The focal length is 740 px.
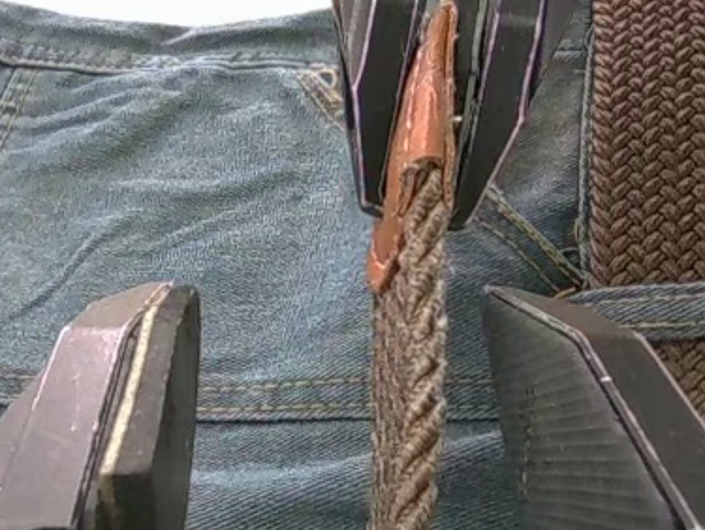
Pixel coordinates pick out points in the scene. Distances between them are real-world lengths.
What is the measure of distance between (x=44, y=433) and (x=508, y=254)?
159 millimetres

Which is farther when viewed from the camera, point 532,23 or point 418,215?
point 532,23

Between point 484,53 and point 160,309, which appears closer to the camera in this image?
point 160,309

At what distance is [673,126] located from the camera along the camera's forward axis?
0.680ft

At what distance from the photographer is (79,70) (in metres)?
0.29

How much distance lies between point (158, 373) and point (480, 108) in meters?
0.07

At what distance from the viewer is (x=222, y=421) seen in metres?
0.18

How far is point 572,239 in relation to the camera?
0.20 meters

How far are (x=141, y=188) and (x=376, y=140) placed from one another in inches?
5.97

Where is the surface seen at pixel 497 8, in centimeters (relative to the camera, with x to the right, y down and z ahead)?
(2.1, -3.8, 11.6)

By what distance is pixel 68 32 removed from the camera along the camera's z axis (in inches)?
11.55

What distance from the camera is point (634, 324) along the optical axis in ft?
0.57

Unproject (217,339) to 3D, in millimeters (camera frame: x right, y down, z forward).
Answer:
(-39, 21, 207)

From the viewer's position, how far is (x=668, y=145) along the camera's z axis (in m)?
0.20

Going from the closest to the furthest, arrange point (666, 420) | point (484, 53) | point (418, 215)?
point (666, 420), point (418, 215), point (484, 53)

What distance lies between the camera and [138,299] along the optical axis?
8.3 cm

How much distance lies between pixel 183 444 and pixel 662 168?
0.16 m

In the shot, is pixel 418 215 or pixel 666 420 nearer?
pixel 666 420

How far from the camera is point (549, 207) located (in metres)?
0.22

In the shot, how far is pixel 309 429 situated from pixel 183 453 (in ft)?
0.33

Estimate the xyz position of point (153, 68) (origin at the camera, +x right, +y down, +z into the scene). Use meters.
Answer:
(-0.078, -0.077, 0.287)

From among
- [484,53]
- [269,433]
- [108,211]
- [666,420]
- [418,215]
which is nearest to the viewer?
[666,420]

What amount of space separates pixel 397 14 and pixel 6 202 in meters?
0.19
